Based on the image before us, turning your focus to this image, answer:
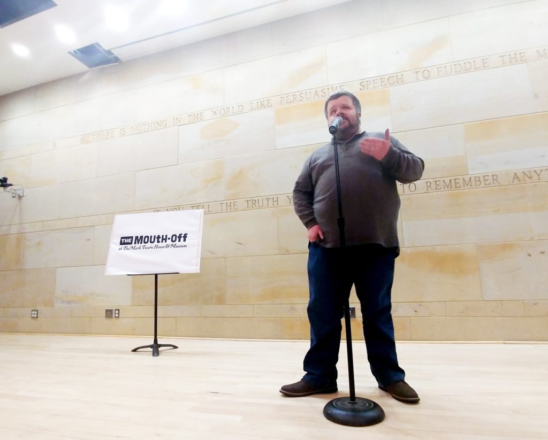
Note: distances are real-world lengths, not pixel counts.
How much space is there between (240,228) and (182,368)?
5.53 ft

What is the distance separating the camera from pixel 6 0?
3.68 metres

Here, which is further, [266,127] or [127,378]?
[266,127]

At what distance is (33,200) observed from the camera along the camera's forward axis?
4664 millimetres

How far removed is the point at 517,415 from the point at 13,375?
2.65m

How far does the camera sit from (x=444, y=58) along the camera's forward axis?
11.0 ft

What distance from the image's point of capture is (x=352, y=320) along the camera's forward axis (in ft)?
10.4

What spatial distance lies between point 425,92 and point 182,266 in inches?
107

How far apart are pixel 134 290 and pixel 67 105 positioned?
9.10ft

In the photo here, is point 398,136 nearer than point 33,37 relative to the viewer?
Yes

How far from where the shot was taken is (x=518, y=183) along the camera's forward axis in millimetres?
3006

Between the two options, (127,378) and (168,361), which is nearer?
(127,378)

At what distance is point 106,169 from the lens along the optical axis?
14.3 feet

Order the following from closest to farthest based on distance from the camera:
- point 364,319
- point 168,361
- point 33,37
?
point 364,319 < point 168,361 < point 33,37

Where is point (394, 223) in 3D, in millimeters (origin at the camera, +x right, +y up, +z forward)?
(554, -17, 1623)

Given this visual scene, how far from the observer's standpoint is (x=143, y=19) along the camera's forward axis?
3908 millimetres

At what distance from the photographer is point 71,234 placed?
4363 mm

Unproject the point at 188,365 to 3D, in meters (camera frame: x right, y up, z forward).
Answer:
(-0.57, -0.96, 2.34)

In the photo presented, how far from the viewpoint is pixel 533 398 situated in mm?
1511

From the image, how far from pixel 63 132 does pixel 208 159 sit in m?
2.27

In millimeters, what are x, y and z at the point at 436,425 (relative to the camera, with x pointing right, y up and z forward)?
(572, -722, 1242)

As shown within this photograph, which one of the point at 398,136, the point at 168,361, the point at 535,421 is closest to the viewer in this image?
the point at 535,421

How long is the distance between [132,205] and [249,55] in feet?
7.15
